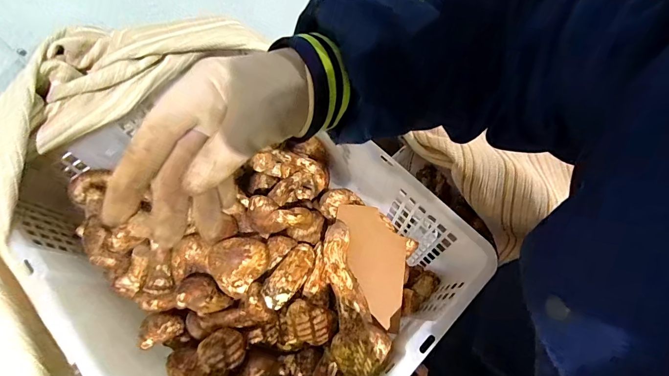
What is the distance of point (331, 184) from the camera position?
0.526 metres

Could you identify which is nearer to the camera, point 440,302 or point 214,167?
point 214,167

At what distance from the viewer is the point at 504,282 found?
339 millimetres

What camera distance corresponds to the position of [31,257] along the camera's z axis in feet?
1.105

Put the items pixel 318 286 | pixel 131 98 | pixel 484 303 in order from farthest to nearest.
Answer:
pixel 131 98 → pixel 318 286 → pixel 484 303

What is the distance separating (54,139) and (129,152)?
28.7cm

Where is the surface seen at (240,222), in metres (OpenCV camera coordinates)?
(-0.115, 0.042, 0.421)

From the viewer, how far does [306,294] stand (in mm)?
375

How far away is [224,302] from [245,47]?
12.49 inches

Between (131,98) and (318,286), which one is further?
(131,98)

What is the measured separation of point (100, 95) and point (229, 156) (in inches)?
12.45

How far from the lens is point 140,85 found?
1.404ft

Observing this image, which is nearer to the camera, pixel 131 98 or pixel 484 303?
pixel 484 303

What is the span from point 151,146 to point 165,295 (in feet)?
0.843

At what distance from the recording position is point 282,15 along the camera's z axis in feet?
2.200

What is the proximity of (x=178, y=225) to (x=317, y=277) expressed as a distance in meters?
0.210

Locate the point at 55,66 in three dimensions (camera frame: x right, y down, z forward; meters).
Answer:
(-0.316, -0.138, 0.386)

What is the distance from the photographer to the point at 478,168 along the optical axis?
1.725 ft

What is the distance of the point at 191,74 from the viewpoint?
0.201 m

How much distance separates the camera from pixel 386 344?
1.061 ft

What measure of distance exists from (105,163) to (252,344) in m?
0.322

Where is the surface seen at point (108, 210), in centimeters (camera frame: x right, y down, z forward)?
(-12.0, 1.2, 18.2)

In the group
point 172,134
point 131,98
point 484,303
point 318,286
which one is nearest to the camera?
point 172,134
